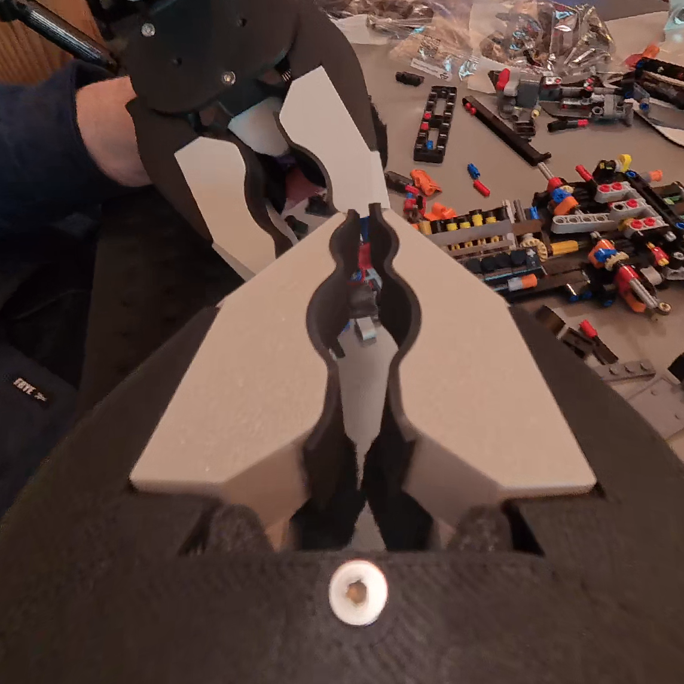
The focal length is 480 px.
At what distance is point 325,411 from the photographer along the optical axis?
77 mm

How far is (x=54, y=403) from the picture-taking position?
362mm

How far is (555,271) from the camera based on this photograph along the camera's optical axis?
0.889 ft

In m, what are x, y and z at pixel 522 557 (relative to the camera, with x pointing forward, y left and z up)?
(0.056, -0.020, -0.023)

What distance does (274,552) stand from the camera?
5.8 cm

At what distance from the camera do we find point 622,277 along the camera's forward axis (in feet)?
0.812

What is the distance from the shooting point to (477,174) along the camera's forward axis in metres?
0.332

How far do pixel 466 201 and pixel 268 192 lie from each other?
163 mm

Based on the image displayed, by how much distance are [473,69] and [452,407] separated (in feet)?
1.335

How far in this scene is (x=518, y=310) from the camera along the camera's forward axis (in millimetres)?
94

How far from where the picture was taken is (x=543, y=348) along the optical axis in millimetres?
85

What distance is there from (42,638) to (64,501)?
0.057 feet

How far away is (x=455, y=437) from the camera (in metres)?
0.072

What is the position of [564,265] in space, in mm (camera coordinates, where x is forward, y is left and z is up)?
(274, -132, 47)

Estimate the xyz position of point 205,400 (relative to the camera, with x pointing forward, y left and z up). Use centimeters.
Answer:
(7.9, 2.1, -0.8)
